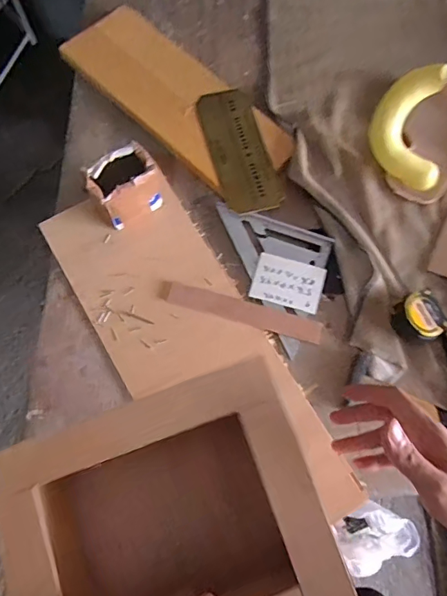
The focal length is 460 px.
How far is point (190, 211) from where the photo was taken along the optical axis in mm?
697

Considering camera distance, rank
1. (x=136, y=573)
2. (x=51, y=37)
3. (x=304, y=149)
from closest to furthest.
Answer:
(x=136, y=573)
(x=304, y=149)
(x=51, y=37)

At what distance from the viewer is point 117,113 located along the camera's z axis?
29.77 inches

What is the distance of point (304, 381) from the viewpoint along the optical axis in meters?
0.613

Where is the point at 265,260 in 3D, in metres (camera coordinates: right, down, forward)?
(0.060, -0.054, 0.669)

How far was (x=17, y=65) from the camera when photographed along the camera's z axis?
1704mm

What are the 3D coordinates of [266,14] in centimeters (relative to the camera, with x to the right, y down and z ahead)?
(7.8, -51.4, 83.3)

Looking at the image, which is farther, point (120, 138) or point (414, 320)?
point (120, 138)

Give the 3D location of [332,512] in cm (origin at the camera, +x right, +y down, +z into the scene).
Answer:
(13.6, 26.7, 57.3)

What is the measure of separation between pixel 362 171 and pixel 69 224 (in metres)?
0.455

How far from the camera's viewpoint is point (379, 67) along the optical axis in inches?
36.20

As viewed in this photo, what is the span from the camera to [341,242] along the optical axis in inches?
26.23

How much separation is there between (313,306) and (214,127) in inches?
12.81

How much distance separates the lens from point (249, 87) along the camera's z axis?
2.574 ft

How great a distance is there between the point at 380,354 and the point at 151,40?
2.053 ft

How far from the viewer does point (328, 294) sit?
0.654 metres

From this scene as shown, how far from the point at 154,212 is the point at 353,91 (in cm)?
40.6

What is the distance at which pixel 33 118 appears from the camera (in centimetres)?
181.7

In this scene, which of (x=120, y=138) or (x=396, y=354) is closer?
(x=396, y=354)

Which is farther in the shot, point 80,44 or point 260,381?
point 80,44

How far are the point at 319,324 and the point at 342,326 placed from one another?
32 mm

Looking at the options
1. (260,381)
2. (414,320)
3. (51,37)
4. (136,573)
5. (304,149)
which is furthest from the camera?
(51,37)

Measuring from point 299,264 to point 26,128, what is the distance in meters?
1.577
